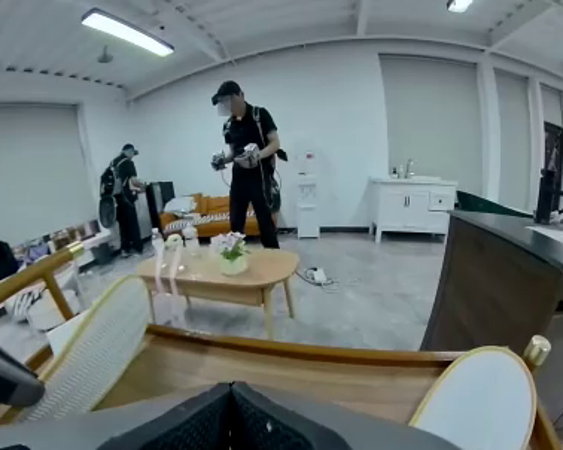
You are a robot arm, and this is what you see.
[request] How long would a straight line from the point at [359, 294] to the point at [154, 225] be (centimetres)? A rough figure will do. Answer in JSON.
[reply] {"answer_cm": 331}
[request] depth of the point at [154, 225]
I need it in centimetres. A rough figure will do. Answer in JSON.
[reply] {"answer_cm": 345}
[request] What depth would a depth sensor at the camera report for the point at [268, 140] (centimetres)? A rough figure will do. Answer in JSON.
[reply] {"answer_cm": 181}
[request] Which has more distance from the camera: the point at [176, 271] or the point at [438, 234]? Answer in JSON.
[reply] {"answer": "point at [438, 234]"}
